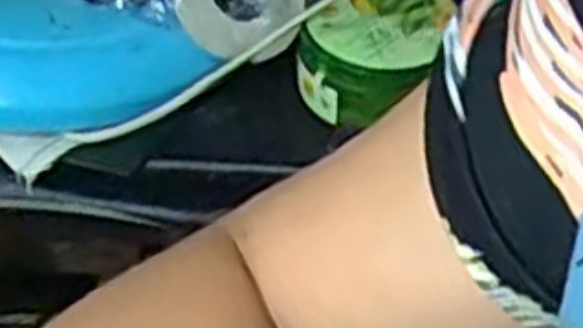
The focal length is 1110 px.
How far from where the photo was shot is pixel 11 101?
26.08 inches

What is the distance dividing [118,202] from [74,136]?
4.7cm

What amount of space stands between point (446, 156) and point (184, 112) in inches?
15.52

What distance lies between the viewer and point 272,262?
1.122 feet

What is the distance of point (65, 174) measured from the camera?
664 millimetres

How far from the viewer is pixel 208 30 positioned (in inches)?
26.48

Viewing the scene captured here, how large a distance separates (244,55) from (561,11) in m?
0.40

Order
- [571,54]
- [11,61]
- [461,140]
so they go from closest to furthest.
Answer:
[571,54], [461,140], [11,61]

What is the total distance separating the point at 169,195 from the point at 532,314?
409mm

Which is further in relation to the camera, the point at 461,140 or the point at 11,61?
the point at 11,61

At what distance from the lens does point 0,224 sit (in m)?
0.70

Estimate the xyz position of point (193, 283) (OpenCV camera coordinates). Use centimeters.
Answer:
(-3.0, 3.7, 34.5)

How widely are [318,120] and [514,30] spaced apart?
1.363ft

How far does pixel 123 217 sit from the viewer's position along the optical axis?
26.73 inches

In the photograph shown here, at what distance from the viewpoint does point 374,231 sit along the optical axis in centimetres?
31.3

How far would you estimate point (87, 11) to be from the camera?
2.208ft

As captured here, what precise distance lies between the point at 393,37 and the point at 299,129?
0.08m

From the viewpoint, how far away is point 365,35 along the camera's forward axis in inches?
25.90

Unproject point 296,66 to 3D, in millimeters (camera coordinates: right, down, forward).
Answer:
(3, -60, 683)

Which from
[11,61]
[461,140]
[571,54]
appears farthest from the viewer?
[11,61]

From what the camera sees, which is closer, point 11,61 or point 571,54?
point 571,54

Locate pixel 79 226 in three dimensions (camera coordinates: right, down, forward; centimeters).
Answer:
(-13.2, 3.9, 69.9)
